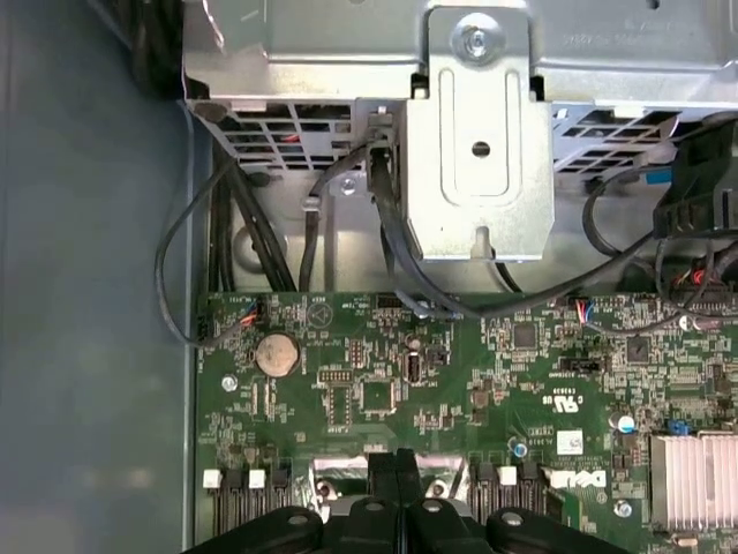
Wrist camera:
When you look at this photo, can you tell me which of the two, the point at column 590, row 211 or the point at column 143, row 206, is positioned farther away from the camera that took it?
The point at column 590, row 211
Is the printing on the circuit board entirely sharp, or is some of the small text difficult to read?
Some small text is difficult to read
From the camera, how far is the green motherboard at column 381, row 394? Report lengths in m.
Approx. 0.225 m
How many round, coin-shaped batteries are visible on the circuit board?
There is one coin-shaped battery visible on the circuit board.
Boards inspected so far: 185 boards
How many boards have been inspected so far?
185 boards
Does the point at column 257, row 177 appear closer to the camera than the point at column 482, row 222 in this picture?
Nope
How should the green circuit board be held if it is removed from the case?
By its edges, with static protection
